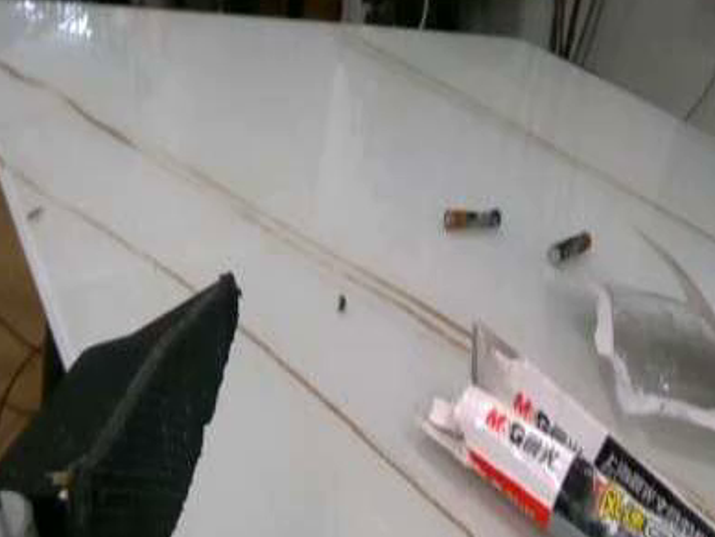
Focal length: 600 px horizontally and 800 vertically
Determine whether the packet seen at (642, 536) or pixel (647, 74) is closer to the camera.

the packet seen at (642, 536)

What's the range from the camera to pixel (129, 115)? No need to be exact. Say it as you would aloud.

seventeen inches

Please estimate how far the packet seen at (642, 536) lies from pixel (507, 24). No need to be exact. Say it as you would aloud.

one hundred seventeen inches

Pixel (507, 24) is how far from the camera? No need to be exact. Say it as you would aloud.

one hundred fifteen inches

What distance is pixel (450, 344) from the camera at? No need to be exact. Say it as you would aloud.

eleven inches

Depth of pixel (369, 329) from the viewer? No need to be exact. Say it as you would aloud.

eleven inches

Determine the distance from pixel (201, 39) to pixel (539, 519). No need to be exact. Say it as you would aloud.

twenty inches

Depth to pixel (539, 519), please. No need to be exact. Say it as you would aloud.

eight inches

